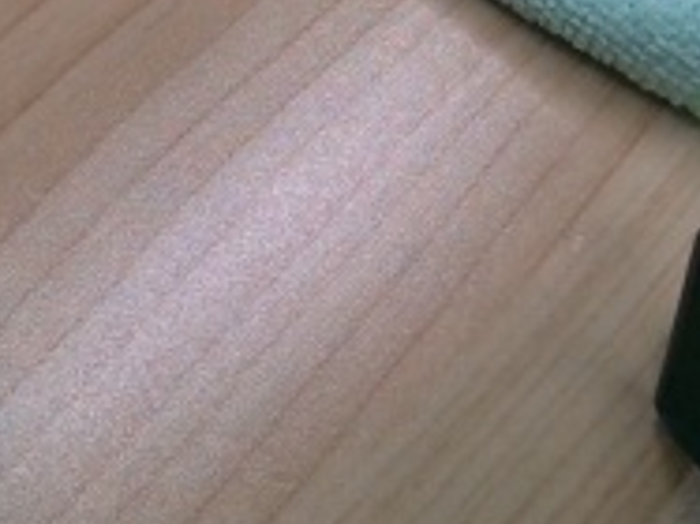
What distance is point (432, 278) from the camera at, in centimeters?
Approx. 10.7 centimeters.
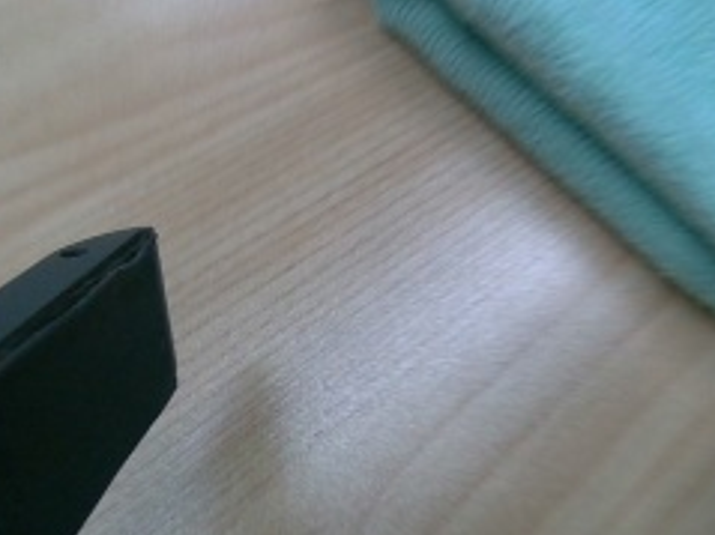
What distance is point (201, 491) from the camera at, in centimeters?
Approx. 11.4 centimeters.
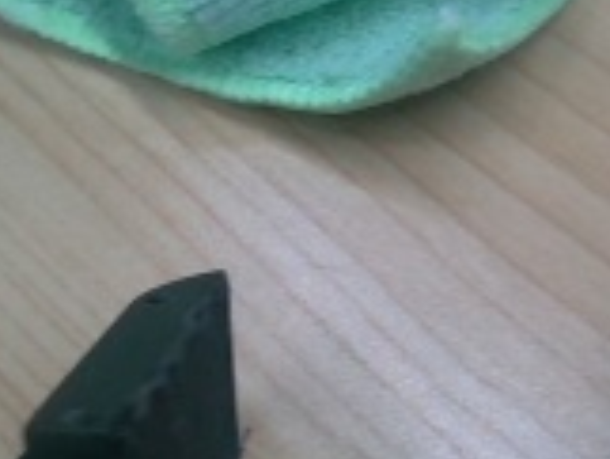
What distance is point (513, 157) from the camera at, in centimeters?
Approx. 12.6 centimeters.
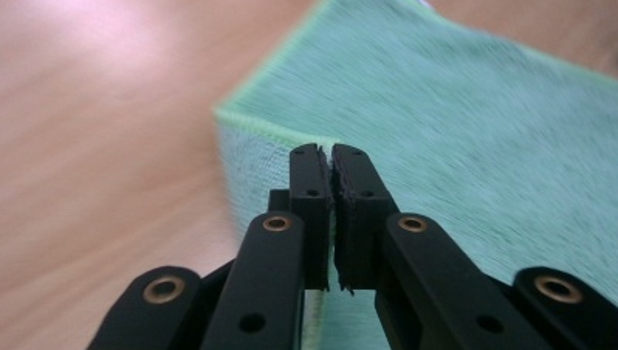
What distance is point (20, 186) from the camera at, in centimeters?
Approx. 14.8 centimeters.
